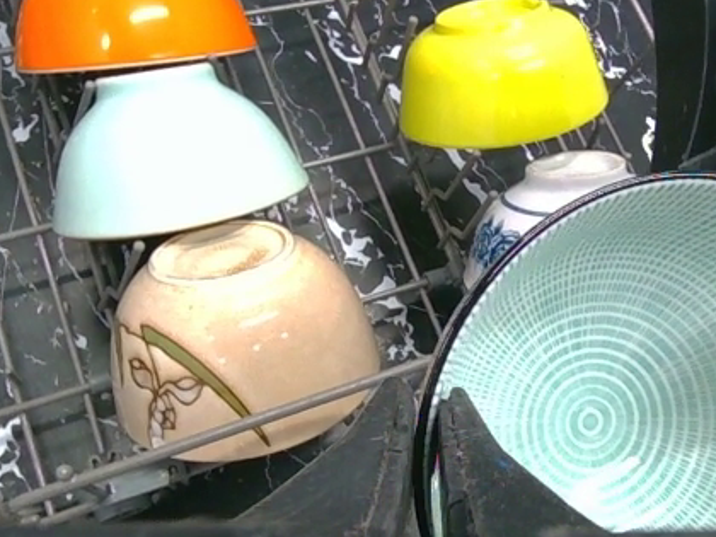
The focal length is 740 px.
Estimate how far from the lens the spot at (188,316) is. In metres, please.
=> 0.283 m
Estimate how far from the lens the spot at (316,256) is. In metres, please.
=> 0.315 m
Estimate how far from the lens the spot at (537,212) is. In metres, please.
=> 0.339 m
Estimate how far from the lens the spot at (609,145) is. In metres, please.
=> 0.531 m
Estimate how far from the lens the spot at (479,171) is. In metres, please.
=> 0.503 m
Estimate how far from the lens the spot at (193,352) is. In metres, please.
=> 0.280 m
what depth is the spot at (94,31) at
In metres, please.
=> 0.348 m
